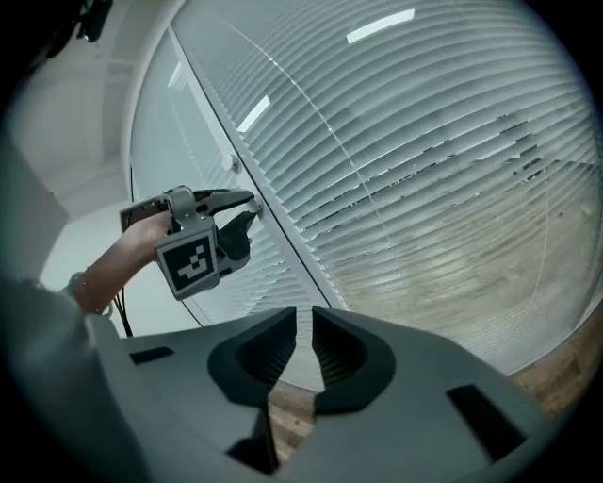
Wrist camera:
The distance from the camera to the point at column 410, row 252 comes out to 19.9 cm.
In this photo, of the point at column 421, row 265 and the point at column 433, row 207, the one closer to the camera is the point at column 433, row 207.
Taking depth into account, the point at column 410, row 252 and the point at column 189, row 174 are 60.7 cm apart.
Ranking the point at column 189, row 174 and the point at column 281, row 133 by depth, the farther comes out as the point at column 189, row 174.
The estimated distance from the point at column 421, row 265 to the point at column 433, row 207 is 9.9 cm.
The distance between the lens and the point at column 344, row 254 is 25.4 cm.
